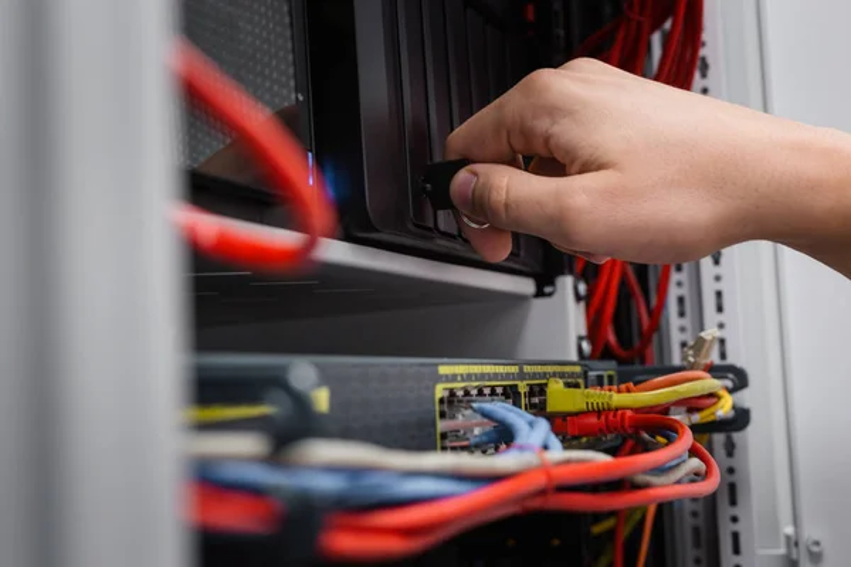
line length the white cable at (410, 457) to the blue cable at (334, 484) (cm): 7.0
